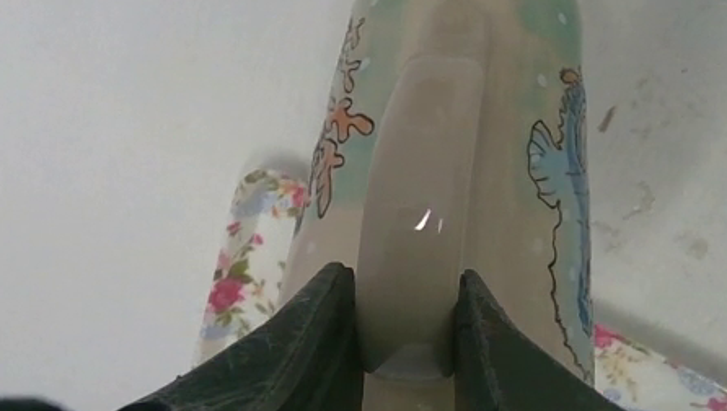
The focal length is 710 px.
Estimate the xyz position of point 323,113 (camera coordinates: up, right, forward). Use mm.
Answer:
(46, -19, 354)

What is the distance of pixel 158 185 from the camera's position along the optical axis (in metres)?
0.412

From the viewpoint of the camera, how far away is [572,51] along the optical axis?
199 millimetres

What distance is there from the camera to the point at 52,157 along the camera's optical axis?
436 mm

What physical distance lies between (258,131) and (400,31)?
192 millimetres

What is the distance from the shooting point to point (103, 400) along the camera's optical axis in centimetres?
50.2

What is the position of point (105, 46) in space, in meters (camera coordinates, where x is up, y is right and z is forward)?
(0.085, -0.137, 0.392)

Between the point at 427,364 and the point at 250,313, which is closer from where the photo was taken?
the point at 427,364

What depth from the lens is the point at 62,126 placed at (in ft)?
1.392

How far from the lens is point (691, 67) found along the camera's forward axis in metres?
0.278

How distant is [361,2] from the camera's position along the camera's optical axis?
0.711 ft

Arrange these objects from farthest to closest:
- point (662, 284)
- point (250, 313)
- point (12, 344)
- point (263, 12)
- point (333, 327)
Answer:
point (12, 344) → point (250, 313) → point (263, 12) → point (662, 284) → point (333, 327)

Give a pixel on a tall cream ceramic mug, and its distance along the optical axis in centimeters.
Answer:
(458, 98), 14.8 centimeters

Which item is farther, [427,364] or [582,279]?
[582,279]

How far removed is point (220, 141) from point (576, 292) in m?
0.260

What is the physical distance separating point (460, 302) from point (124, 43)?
315mm

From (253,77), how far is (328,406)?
11.88 inches

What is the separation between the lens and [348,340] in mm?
101
